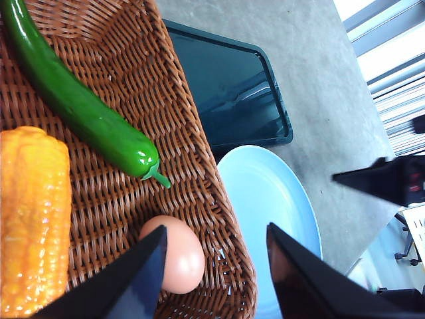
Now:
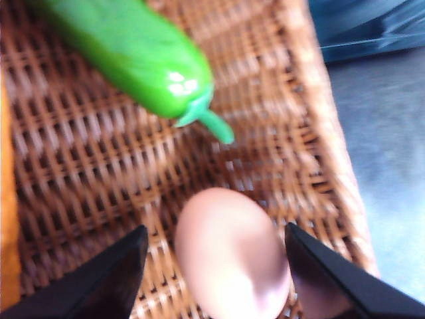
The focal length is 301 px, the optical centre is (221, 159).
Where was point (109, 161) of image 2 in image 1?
[99, 203]
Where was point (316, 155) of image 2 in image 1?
[212, 194]
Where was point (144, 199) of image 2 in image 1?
[118, 226]
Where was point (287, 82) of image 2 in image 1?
[195, 158]
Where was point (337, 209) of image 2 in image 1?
[225, 221]
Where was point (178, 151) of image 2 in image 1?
[137, 199]
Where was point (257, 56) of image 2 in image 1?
[180, 147]
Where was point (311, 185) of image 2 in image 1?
[211, 210]
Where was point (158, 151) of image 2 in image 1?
[125, 199]
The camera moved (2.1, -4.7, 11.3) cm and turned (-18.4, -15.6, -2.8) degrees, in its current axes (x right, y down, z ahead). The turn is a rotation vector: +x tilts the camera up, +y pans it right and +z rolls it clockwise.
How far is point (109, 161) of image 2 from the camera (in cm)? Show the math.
Same point in image 1: (99, 203)
Lens distortion: small
With the camera's turn undone = (99, 203) rotated by (18.4, 15.6, 2.8) degrees = (187, 101)
Shift in x = 187 - 109 = 78 px
Pixels from centre = 187 - 221 = -34 px
Depth = (focal length * move right - pixels from centre * move ahead) / shift = (301 * 2.1 - (-34) * 11.3) / 78 = (632.1 - (-384.2)) / 78 = 1016.3 / 78 = 13.0 cm
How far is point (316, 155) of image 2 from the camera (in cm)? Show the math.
Same point in image 1: (212, 194)
Lens distortion: small
With the camera's turn undone = (212, 194) rotated by (18.4, 15.6, 2.8) degrees = (297, 97)
Shift in y = 97 - 155 = -58 px
Pixels from centre = 97 - 159 = -62 px
Depth = (focal length * move down - pixels from centre * move ahead) / shift = (301 * (-4.7) - (-62) * 11.3) / (-58) = (-1414.7 - (-700.6)) / (-58) = -714.1 / (-58) = 12.3 cm
